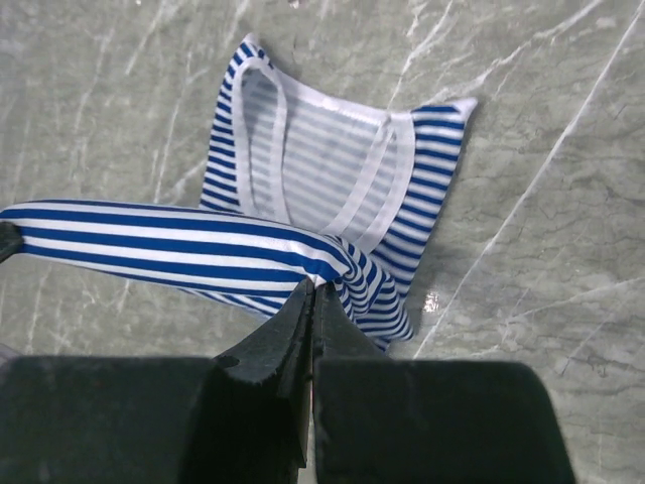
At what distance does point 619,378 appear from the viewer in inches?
8.81

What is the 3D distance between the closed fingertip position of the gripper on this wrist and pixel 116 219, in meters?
0.10

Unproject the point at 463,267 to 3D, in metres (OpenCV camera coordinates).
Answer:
(0.086, 0.018, 0.258)

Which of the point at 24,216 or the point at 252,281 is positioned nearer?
the point at 252,281

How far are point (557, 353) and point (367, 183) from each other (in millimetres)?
161

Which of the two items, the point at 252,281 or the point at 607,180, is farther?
the point at 607,180

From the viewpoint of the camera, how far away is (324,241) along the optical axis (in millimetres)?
152

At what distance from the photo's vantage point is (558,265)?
0.23m

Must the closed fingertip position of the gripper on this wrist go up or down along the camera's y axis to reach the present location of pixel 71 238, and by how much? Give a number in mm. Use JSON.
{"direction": "up", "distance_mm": 19}

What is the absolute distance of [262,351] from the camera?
0.267 feet

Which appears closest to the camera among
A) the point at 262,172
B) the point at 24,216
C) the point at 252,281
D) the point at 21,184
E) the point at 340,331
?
the point at 340,331

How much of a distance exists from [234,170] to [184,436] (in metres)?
0.31

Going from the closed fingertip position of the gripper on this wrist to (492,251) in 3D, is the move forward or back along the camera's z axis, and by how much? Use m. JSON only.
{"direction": "forward", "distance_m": 0.099}

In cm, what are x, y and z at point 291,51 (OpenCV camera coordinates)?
(-2.9, -14.3, 30.0)

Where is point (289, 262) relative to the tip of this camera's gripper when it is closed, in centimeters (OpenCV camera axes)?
(-1.0, -1.0, 0.0)

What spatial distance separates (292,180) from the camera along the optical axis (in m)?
0.31

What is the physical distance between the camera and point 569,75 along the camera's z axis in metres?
0.22

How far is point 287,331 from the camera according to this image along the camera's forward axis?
94mm

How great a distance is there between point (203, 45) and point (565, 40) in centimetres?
27.5

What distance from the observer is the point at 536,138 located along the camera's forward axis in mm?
231

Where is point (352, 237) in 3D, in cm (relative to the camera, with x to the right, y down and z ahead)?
(1.6, -0.2, 28.4)

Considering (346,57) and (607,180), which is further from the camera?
(346,57)

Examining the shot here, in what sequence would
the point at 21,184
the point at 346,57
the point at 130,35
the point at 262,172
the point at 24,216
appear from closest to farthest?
the point at 24,216 → the point at 346,57 → the point at 262,172 → the point at 130,35 → the point at 21,184

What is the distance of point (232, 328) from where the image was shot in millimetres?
355

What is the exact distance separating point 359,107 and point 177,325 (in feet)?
0.88

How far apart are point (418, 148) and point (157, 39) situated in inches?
10.71

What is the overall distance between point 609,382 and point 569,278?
6.3 cm
